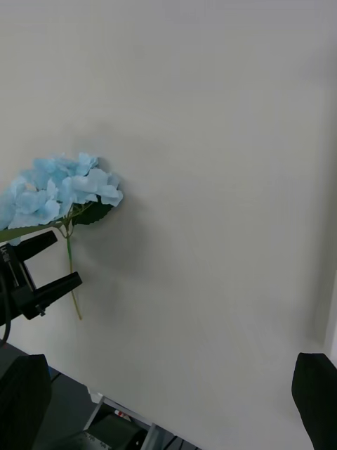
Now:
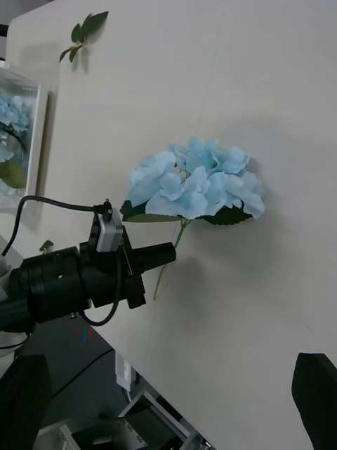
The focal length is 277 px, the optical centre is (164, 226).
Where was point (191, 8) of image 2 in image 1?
[30, 26]
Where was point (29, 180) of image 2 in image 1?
out of view
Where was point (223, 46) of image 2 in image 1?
[66, 58]
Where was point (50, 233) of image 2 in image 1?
out of view
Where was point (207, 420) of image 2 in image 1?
[143, 402]
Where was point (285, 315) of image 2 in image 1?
[173, 287]
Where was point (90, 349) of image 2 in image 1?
[58, 378]
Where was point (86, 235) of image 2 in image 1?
out of view
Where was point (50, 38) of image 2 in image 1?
out of view
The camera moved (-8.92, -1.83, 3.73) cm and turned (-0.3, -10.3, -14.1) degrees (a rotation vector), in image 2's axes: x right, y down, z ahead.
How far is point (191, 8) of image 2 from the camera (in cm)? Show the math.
Match in image 1: (30, 26)
Lens distortion: small
Without the rotation = (30, 26) rotated by (0.3, 10.3, 14.1) degrees = (135, 15)
Shift in x = 135 - 191 = -56 px
Pixels from centre = 135 - 164 = -29 px
Depth = (focal length * move right - pixels from centre * move ahead) / shift = (277 * (-8.92) - (-29) * 3.73) / (-56) = (-2470.84 - (-108.17)) / (-56) = -2362.67 / (-56) = 42.2 cm
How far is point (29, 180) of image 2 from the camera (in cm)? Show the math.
Match in image 1: out of view, so can't triangulate
Estimated depth ~ 74.0 cm
